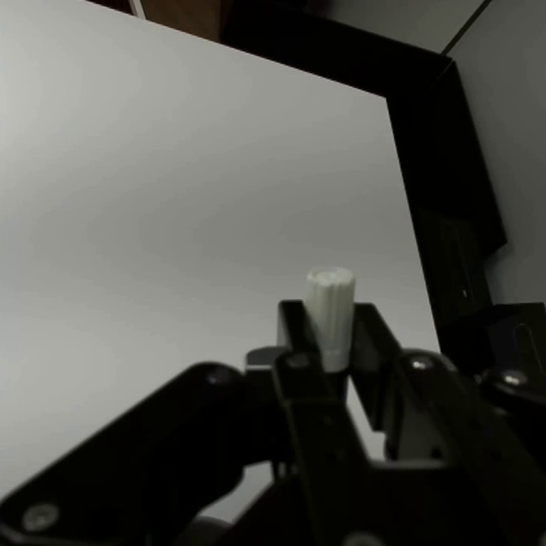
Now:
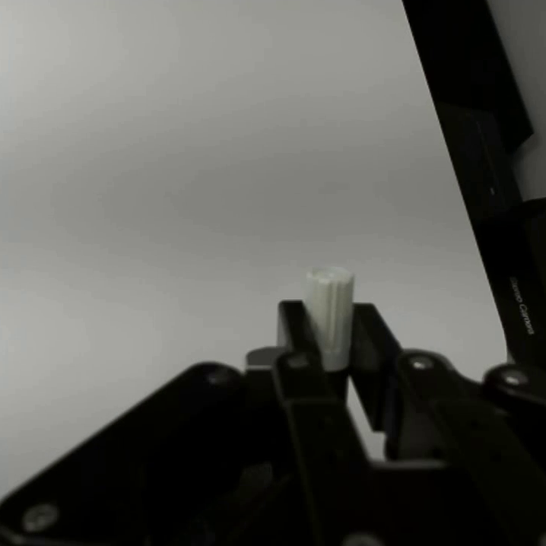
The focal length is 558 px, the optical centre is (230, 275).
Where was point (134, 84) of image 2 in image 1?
[146, 179]
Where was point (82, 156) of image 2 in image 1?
[95, 240]
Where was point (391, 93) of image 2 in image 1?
[372, 202]
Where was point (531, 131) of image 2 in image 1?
[505, 240]
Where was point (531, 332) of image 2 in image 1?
hidden
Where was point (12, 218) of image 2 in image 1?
[29, 290]
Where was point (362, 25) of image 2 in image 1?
[352, 140]
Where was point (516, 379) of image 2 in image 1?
on the gripper
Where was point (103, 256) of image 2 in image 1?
[103, 330]
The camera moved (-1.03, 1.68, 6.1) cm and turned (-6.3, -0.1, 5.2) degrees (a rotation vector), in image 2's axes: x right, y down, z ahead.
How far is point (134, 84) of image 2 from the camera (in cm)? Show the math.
Match in image 1: (146, 179)
Lens distortion: small
Corrected for the turn = (146, 179) rotated by (6.3, 0.1, -5.2) degrees = (134, 123)
Parallax in y = 123 - 84 = 39 px
Pixels from centre = 123 - 275 = -152 px
Depth = (focal length * move down - pixels from centre * move ahead) / parallax = (558 * 1.68 - (-152) * 6.1) / 39 = (937.44 - (-927.2)) / 39 = 1864.64 / 39 = 47.8 cm
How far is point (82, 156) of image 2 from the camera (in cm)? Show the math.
Match in image 1: (95, 240)
Lens distortion: small
Corrected for the turn = (95, 240) rotated by (6.3, 0.1, -5.2) degrees = (89, 190)
Parallax in y = 190 - 156 = 34 px
Pixels from centre = 190 - 275 = -85 px
Depth = (focal length * move down - pixels from centre * move ahead) / parallax = (558 * 1.68 - (-85) * 6.1) / 34 = (937.44 - (-518.5)) / 34 = 1455.94 / 34 = 42.8 cm
